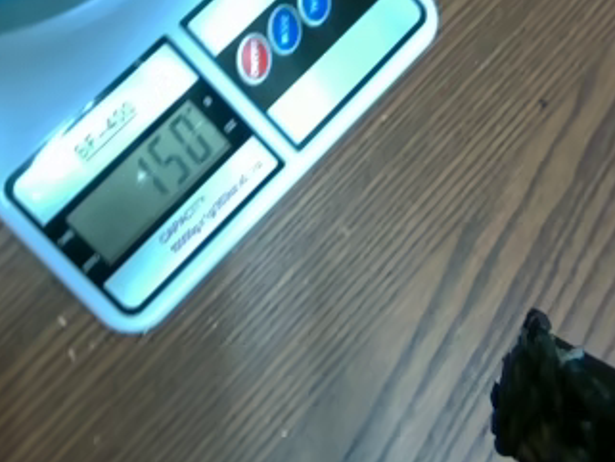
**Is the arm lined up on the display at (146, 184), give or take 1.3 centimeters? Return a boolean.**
False

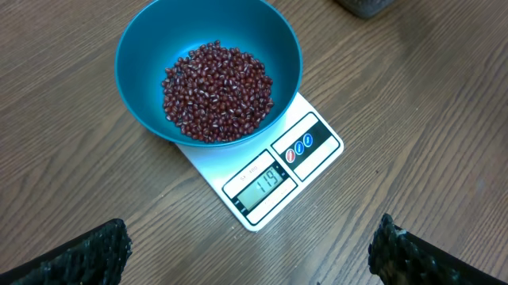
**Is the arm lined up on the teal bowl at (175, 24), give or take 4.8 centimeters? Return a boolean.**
False

